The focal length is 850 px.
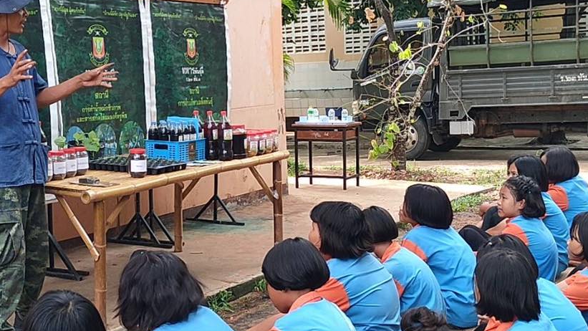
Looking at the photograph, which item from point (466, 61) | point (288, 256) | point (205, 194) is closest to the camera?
point (288, 256)

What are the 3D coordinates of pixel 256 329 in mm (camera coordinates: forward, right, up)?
(3364, -148, -654)

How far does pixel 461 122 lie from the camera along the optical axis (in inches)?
531

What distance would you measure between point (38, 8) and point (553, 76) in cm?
894

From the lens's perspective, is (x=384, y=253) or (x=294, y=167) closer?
(x=384, y=253)

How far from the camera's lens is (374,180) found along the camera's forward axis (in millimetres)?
11003

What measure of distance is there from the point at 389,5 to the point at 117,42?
34.1ft

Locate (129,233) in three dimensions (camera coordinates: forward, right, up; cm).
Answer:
(723, -141, -59)

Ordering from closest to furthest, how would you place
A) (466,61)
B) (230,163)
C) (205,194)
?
(230,163), (205,194), (466,61)

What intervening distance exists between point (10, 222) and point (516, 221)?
2806 millimetres

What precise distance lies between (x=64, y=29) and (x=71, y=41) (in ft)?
0.38

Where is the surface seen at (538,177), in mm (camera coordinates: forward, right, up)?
(5782, 1606, -80)

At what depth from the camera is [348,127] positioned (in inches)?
381

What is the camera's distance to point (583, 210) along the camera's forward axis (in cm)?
621

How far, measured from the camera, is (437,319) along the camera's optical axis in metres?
2.70

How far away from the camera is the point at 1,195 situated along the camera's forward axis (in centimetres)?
410

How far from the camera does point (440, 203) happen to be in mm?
4598

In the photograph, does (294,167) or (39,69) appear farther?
(294,167)

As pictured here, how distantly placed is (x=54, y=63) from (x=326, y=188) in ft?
16.2

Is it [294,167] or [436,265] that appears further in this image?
[294,167]

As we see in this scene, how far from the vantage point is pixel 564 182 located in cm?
628

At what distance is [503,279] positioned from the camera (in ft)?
10.0

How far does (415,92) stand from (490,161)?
161 cm
